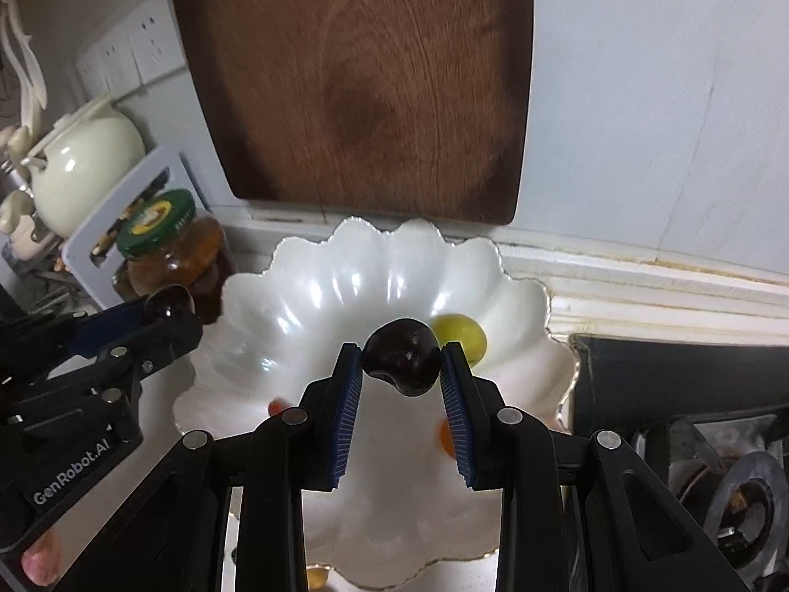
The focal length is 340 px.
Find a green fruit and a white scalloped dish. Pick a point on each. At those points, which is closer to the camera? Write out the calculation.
Green fruit: at (452, 328), depth ≈ 23.9 cm
White scalloped dish: at (403, 511), depth ≈ 18.3 cm
Depths: 18.3 < 23.9
Answer: white scalloped dish
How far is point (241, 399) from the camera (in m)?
0.240
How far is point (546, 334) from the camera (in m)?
0.219
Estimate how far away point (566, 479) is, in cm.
6.0
